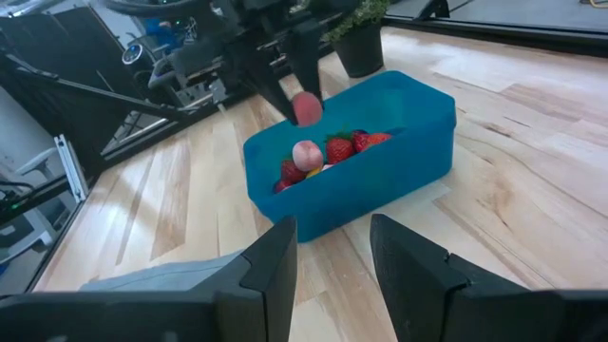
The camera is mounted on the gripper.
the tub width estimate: 7.2 inches
